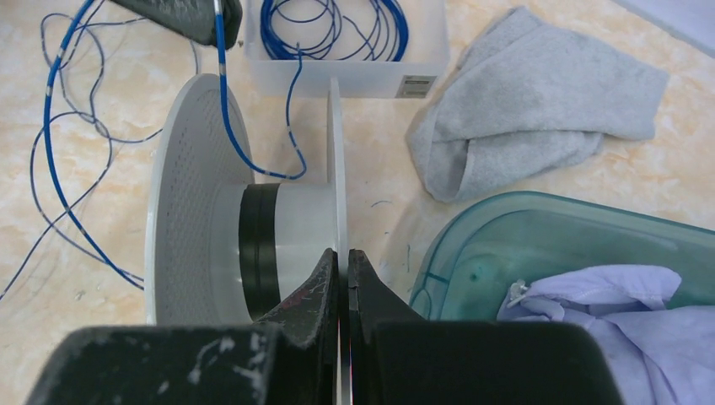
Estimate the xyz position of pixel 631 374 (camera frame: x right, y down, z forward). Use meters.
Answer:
(0.186, 0.115, 0.244)

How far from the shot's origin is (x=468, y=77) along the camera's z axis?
1.099 ft

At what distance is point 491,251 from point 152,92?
346 mm

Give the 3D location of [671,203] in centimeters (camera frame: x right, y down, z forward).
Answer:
(31.4, -0.1, 36.1)

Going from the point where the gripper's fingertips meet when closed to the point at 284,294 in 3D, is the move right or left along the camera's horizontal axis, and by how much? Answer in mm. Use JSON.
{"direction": "left", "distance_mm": 32}

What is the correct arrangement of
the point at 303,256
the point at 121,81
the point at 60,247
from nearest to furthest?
the point at 303,256 → the point at 60,247 → the point at 121,81

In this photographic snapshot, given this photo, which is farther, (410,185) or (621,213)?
(410,185)

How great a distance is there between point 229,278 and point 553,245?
0.273 metres

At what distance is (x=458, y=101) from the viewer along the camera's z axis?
33.5 cm

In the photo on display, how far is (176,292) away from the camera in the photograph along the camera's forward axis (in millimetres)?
136

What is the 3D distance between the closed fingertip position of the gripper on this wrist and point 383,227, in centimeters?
18.2

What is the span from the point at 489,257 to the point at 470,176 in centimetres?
7.8

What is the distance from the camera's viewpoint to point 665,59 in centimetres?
39.7

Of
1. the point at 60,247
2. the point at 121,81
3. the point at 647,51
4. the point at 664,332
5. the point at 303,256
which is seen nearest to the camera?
the point at 303,256

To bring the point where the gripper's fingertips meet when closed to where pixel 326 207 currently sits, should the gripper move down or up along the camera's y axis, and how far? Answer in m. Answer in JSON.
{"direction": "up", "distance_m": 0.019}

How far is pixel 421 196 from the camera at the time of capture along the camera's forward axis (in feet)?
1.108

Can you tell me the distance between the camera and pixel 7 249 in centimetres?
29.7

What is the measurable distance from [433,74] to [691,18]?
0.342 metres

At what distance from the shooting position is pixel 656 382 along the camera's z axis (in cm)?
23.7

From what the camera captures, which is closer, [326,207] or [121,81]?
[326,207]

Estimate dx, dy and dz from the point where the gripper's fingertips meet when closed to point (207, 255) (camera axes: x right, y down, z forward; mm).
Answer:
(-64, 2, 15)

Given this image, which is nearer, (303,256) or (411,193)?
(303,256)

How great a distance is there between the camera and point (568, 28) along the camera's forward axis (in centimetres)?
39.4

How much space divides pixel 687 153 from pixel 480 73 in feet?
0.800

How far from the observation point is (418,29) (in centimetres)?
37.0

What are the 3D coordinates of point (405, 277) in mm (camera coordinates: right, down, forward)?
(42, 63, 322)

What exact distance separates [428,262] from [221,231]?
0.137m
